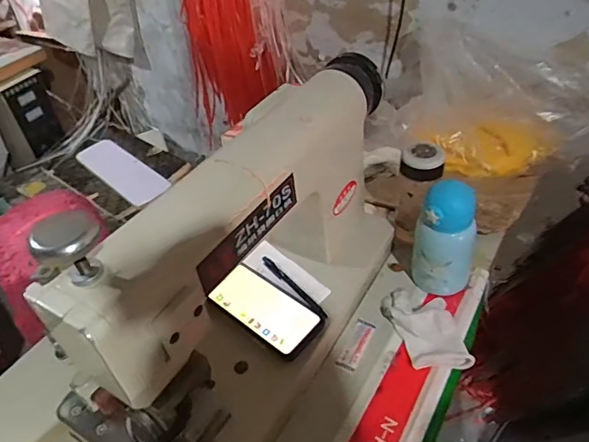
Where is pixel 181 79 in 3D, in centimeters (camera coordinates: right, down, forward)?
(-37.1, -46.4, 155.5)

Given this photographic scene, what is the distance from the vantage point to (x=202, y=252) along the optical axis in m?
0.445

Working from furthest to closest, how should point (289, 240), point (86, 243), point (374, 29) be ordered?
point (374, 29) > point (289, 240) > point (86, 243)

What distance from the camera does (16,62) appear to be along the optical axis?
5.304 feet

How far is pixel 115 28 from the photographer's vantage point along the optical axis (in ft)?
5.002

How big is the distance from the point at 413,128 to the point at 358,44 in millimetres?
378

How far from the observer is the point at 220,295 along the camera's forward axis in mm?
669

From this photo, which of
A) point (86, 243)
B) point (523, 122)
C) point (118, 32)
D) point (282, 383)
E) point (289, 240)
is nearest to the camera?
point (86, 243)

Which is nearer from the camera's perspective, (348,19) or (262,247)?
(262,247)

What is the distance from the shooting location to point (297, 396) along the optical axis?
58.6cm

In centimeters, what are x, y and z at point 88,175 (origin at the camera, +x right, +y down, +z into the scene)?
(-67.8, -15.1, 156.6)

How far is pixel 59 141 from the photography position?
176.1cm

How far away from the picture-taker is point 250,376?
59.5 centimetres

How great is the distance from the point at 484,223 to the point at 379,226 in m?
0.202

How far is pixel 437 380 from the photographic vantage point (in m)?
0.610

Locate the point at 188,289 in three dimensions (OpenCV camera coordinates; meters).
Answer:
(-0.097, 0.063, 0.438)

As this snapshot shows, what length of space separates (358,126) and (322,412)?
384 mm

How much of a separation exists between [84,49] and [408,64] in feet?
3.732

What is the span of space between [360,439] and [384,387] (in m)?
0.075

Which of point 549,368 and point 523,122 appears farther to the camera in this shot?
point 549,368

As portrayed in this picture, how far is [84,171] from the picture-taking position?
158.1 centimetres

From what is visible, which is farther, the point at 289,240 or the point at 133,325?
the point at 289,240

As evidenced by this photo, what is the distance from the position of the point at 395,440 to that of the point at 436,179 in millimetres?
366
